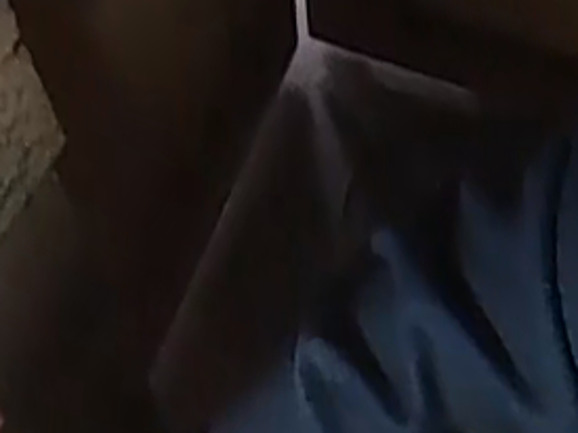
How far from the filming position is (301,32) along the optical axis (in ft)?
4.088

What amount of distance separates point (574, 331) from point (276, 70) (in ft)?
2.866

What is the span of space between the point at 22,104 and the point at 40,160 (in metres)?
0.037

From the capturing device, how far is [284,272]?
3.227 feet

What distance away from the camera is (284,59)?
116.1 centimetres

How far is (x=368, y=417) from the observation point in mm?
301

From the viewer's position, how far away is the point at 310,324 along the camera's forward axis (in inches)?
39.93

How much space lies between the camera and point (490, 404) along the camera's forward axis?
11.58 inches

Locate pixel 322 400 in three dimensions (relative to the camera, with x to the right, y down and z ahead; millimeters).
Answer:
(9, 47, 309)

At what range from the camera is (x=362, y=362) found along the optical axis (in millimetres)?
309

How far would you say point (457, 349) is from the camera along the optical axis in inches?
11.51

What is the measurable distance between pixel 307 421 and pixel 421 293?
0.149 ft

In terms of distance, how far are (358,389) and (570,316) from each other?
0.185 ft

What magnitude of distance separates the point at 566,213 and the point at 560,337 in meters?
0.030

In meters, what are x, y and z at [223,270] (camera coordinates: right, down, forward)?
(-0.051, 0.043, 0.975)

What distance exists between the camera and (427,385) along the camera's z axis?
0.300 m

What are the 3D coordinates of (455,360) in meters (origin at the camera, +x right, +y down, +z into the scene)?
(0.040, 0.035, 0.294)

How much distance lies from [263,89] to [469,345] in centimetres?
84.5
